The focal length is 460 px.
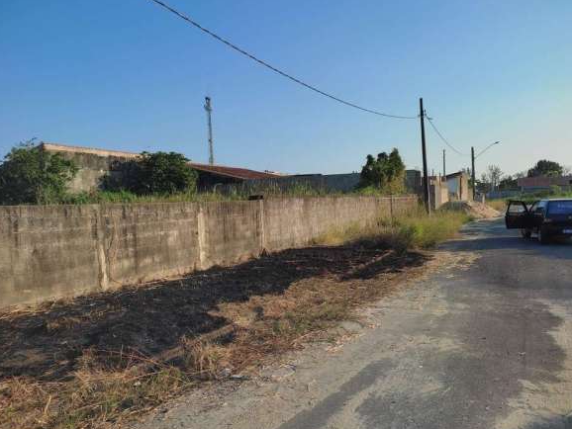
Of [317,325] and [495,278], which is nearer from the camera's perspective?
[317,325]

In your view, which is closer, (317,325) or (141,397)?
(141,397)

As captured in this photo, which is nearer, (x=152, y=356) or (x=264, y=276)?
(x=152, y=356)

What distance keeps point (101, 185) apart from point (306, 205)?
9.20 m

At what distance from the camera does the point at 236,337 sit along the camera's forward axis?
5779 millimetres

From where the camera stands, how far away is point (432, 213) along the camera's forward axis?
1039 inches

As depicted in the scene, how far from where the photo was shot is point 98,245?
27.4ft

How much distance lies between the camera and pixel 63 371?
459 centimetres

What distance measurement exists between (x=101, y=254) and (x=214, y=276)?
248 centimetres

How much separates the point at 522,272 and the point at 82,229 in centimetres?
919

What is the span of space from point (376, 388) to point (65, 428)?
2.60 metres

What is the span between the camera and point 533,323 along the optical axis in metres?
6.27

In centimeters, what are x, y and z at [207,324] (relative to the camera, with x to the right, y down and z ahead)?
(-106, 149, 621)

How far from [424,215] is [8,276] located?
18922mm

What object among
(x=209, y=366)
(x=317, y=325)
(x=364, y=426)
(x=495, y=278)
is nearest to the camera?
(x=364, y=426)

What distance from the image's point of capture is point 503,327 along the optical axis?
20.0 ft

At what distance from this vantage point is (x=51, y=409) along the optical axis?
3.84m

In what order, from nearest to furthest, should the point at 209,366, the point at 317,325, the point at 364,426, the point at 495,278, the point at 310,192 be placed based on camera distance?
1. the point at 364,426
2. the point at 209,366
3. the point at 317,325
4. the point at 495,278
5. the point at 310,192

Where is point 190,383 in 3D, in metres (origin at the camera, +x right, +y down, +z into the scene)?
(-0.92, 1.62, 4.42)

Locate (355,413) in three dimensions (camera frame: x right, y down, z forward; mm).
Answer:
(562, 1607, 3728)

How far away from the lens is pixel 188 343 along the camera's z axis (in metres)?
5.41

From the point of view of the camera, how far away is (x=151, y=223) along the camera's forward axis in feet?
31.8

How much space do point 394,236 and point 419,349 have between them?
9762mm
